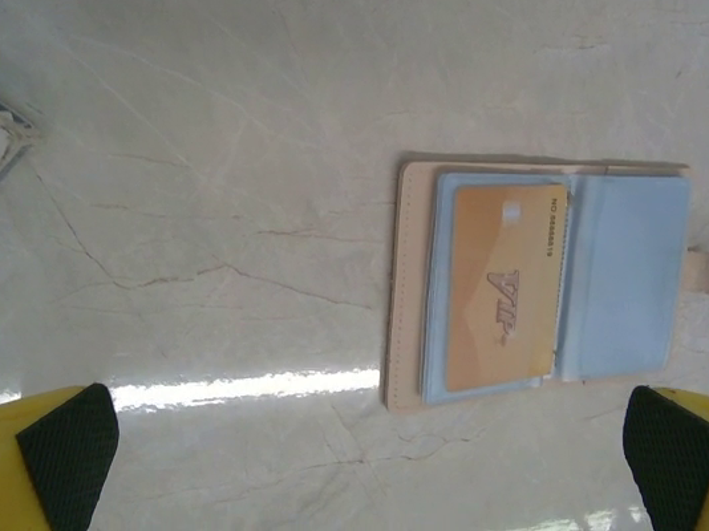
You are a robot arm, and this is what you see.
- How far must I translate sideways so my jaws align with the orange card at <503, 290> in inches?
- 2 inches to the right
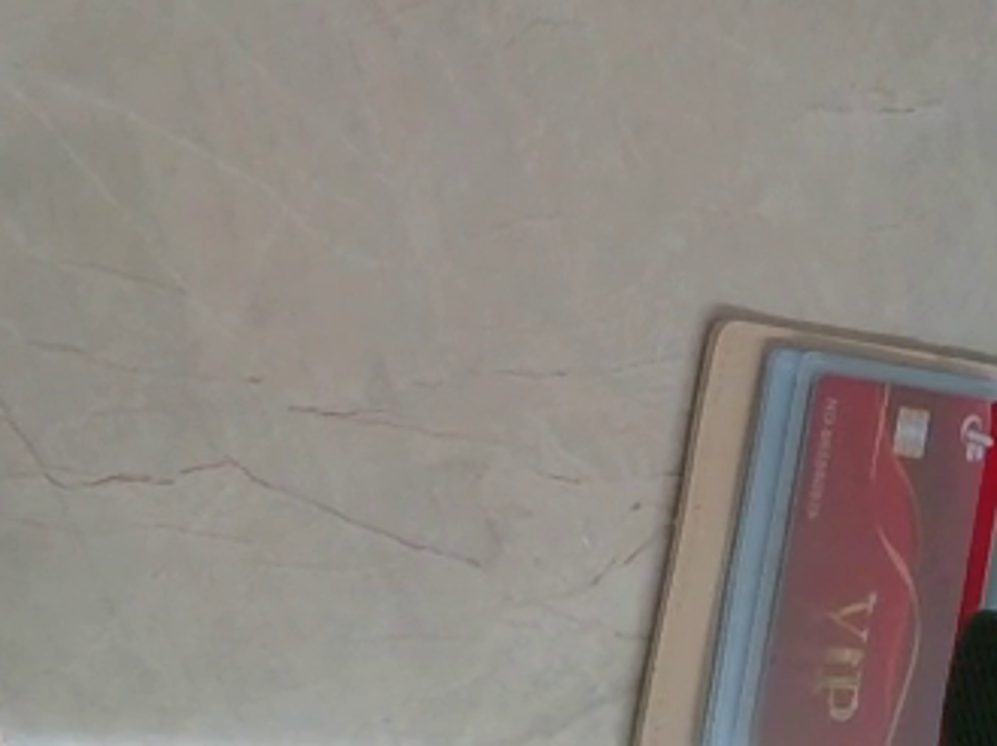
- How far must I translate sideways so my jaws align with the red card at <880, 559> in inches?
- 5 inches to the right
